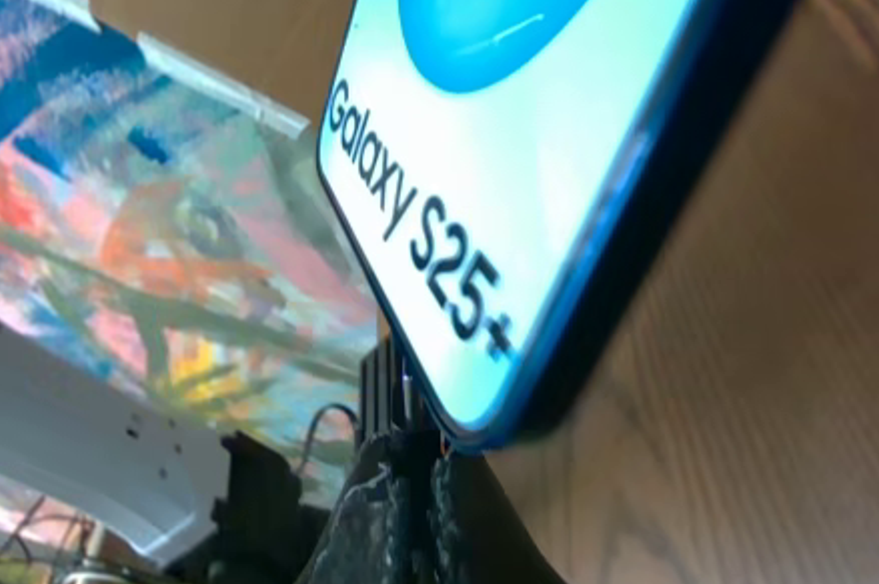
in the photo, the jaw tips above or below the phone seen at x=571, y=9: below
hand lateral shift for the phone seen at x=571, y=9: 0.016 metres right
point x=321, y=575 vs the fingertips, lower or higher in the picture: lower
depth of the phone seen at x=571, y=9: 0.058 metres
